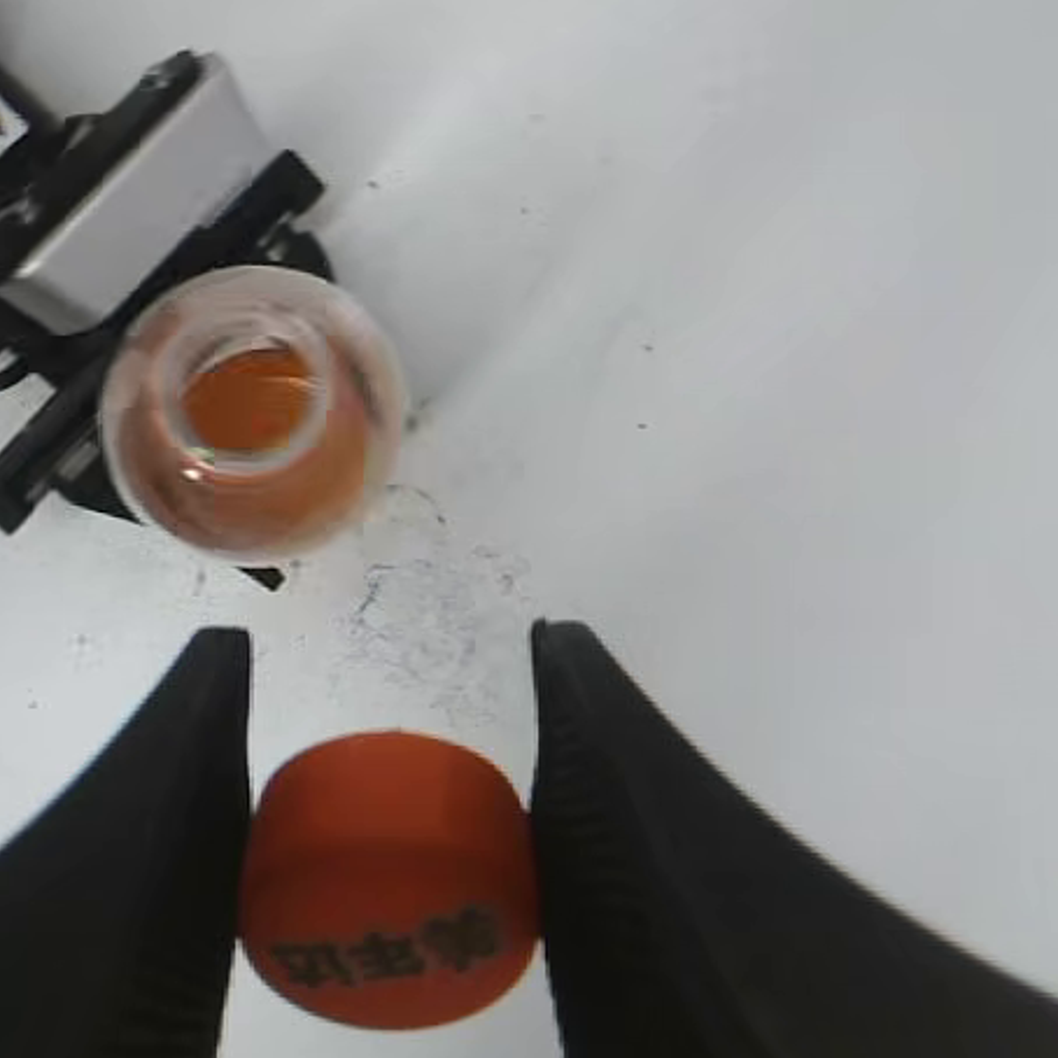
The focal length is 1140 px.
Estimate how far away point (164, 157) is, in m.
0.270
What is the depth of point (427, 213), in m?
0.410
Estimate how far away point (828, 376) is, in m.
0.418
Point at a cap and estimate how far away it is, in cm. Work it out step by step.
Location: (390, 879)
Edge pixels: (390, 730), (390, 1031)
Apparent size = 1031 - 730 = 301 px
Actual size ~ 3.0 cm
Depth = focal length * actual size / apparent size = 1140 * 3.0 / 301 = 11.4 cm
